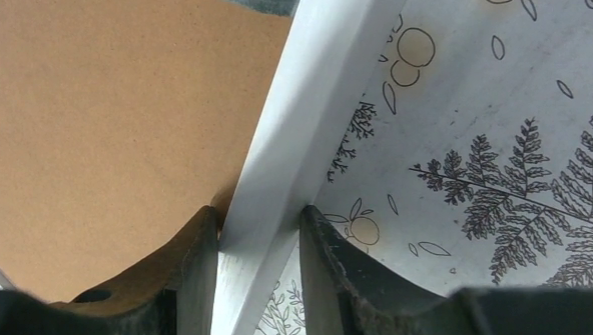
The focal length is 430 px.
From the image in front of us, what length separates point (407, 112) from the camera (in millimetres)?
129

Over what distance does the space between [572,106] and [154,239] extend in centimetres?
15.8

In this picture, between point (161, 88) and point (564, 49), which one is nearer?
point (564, 49)

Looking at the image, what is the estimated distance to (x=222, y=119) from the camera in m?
0.15

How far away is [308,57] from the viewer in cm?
11.5

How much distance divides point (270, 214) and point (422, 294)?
0.220ft

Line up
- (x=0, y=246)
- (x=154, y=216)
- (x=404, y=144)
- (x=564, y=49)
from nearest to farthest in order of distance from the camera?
(x=564, y=49), (x=404, y=144), (x=154, y=216), (x=0, y=246)

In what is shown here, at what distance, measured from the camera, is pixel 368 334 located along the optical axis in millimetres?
46

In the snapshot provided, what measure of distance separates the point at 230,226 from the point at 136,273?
6.1 cm

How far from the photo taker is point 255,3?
0.415ft

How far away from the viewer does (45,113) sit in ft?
0.67

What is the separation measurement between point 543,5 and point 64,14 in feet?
0.58

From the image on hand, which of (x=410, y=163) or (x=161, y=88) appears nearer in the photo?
(x=410, y=163)

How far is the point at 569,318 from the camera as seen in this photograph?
0.03m

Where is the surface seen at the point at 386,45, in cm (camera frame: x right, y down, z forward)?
(2.5, -3.5, 12.6)

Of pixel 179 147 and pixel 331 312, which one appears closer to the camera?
pixel 331 312

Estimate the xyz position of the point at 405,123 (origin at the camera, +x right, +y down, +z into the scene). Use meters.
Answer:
(0.031, -0.013, 0.130)

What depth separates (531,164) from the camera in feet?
0.39

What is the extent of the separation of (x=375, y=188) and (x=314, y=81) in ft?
0.14

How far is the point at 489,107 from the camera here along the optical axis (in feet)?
0.39

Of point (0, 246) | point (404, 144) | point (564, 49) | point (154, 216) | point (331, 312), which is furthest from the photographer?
point (0, 246)

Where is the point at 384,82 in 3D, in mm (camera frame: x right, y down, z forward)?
(25, -25, 129)

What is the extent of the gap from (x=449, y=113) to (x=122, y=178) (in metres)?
0.14
